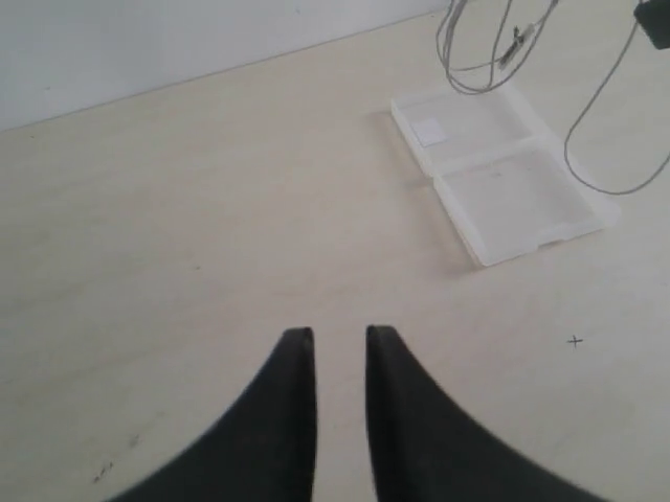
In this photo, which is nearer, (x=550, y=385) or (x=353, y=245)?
(x=550, y=385)

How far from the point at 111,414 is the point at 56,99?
1.081 ft

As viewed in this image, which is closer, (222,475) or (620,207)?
(222,475)

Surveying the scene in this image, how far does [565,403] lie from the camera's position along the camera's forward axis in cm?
33.2

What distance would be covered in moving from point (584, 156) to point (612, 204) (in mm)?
54

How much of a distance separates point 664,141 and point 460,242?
210 mm

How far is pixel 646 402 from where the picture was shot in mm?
329

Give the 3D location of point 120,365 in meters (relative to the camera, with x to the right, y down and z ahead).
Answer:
(-0.151, 0.098, 0.370)

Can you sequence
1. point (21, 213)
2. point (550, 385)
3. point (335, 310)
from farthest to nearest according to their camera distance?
point (21, 213) → point (335, 310) → point (550, 385)

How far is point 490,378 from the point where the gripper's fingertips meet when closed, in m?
0.257

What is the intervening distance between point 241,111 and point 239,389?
0.926 feet

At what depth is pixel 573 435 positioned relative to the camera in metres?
0.321

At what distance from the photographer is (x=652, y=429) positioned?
1.047ft

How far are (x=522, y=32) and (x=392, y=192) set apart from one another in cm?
24.7

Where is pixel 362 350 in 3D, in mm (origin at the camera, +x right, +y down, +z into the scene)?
(21, 87, 362)

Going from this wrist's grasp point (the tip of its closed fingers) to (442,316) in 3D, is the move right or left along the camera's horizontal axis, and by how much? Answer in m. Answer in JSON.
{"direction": "right", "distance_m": 0.077}

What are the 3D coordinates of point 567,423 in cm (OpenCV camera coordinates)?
(14.7, 12.2, 32.5)

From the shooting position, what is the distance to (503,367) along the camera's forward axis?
348 mm

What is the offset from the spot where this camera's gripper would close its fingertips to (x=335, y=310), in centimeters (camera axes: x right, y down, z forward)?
(0.0, 2.9, 26.2)

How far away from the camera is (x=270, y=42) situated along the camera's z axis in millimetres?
549

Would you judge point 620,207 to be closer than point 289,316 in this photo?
No

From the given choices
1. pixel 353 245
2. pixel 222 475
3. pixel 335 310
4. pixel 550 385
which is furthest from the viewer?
pixel 353 245

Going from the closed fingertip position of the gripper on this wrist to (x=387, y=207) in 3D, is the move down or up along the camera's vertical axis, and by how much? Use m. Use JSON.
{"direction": "up", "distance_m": 0.049}

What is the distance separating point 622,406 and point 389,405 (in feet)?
1.022

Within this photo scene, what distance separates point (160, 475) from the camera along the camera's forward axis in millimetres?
64

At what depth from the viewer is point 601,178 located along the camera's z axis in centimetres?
43.4

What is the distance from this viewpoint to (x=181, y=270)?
0.413 metres
